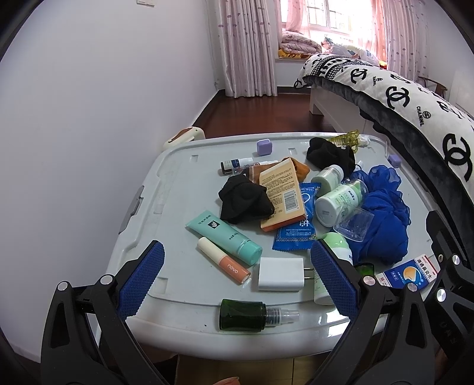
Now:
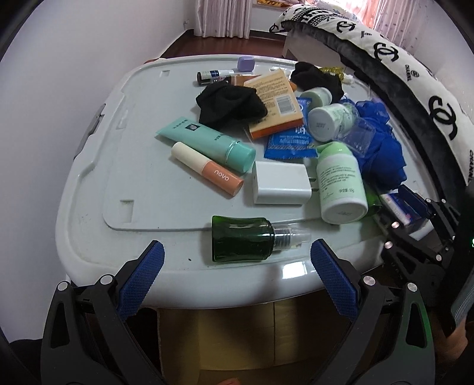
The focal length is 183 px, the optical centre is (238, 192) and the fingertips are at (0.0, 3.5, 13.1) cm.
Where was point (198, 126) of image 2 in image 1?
[218, 224]
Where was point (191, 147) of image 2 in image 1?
[212, 241]
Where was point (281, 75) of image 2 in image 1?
[290, 166]
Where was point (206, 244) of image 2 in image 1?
[217, 317]
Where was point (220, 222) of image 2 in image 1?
[228, 303]
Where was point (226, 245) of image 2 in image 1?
[230, 320]
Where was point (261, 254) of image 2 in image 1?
[256, 328]
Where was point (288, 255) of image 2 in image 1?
[281, 328]
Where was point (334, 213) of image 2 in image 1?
[325, 299]
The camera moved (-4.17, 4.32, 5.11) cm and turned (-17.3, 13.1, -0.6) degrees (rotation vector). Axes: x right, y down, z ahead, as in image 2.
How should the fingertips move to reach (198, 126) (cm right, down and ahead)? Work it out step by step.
Match in image 1: (218, 224)
Lens distortion: too large to triangulate
Estimated depth ≈ 19.8 cm
Right of the camera ≈ -4.6 cm
Down from the camera ≈ -7.5 cm
Offset = (right, down, depth) - fingertips = (-4.6, -7.5, 19.8) - (0.0, 3.5, 13.1) = (-4.6, -11.0, 6.7) cm
Between the fingers? no
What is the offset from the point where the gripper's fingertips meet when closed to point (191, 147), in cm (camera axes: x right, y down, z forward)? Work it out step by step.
Match in image 1: (212, 241)
Lens distortion: too large to triangulate
Estimated depth ≈ 19.5 cm
Right of the camera ≈ -5.2 cm
Down from the camera ≈ -5.0 cm
Offset = (right, down, depth) - fingertips = (-5.2, -5.0, 19.5) - (0.0, 3.5, 13.1) = (-5.2, -8.5, 6.4) cm
Between the fingers? no
